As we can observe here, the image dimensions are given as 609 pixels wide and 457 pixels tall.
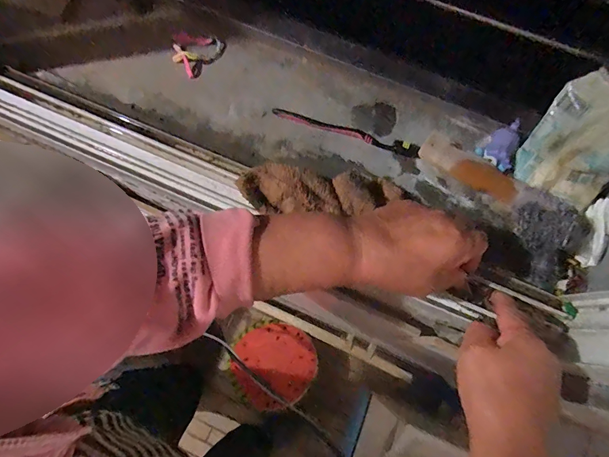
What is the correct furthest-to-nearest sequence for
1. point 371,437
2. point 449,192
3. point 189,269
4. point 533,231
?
point 371,437, point 449,192, point 533,231, point 189,269

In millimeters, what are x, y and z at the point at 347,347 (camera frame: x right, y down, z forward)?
(114, 320, 1022)

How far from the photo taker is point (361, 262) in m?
0.31

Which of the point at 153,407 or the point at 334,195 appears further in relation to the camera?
the point at 153,407

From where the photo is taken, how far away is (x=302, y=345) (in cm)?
107.5

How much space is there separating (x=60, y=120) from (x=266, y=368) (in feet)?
2.75

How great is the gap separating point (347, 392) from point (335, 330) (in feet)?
0.87

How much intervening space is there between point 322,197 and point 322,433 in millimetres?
995

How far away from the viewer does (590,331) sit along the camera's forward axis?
36.0 cm

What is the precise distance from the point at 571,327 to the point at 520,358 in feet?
0.42

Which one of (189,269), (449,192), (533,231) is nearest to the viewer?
(189,269)

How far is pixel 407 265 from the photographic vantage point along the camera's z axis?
0.32 m

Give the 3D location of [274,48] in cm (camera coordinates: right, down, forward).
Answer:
(-4.0, -23.3, 49.7)

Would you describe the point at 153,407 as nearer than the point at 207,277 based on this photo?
No

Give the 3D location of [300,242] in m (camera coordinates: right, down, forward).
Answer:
(-0.004, 0.011, 0.300)

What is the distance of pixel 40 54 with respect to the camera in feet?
1.67

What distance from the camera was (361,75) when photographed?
500 millimetres

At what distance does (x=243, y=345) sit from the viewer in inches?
42.78

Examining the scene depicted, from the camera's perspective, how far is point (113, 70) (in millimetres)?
485

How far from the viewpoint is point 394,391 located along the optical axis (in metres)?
1.06

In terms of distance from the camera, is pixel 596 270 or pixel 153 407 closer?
pixel 596 270

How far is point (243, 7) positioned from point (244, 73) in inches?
9.71

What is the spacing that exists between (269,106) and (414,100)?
7.23 inches
